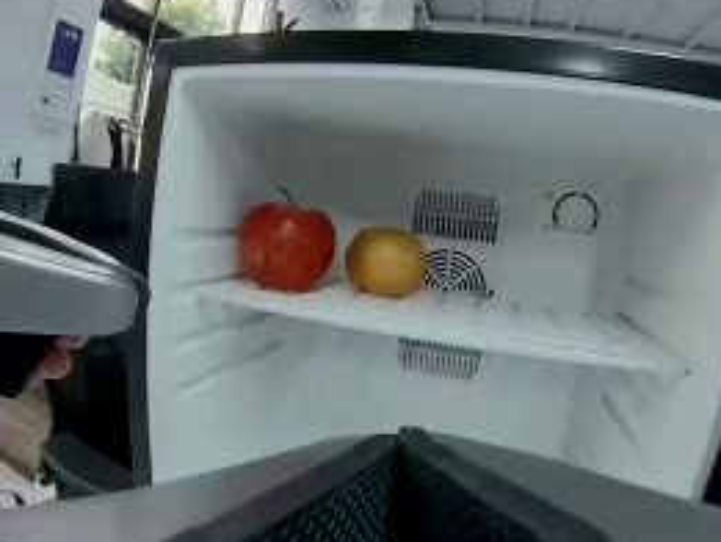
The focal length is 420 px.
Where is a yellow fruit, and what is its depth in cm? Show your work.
Position in the image: (385, 258)
Opposite edges: (346, 262), (426, 262)
Size in the image = 426 − 346 = 80 px
Real size ≈ 6.6 cm
Depth = focal length × real size / size in the image = 420 × 6.6 / 80 = 34.6 cm
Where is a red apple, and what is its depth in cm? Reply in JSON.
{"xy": [285, 241], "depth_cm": 30.8}
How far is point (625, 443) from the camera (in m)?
0.291
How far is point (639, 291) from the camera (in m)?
0.326
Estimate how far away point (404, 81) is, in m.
0.231
